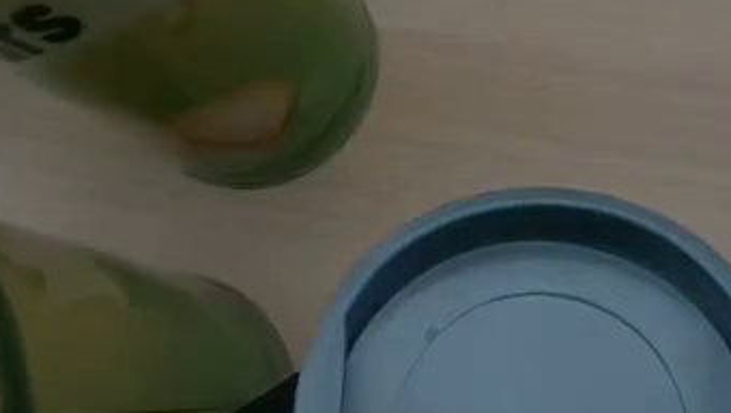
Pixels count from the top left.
> The spot at x=61, y=351 — depth?
3.9in
> How far off is the spot at x=385, y=289 from whoever took this picture?
3.5in
> Judging from the image, how far is the spot at x=280, y=196 from the spot at x=267, y=119?
1.3in
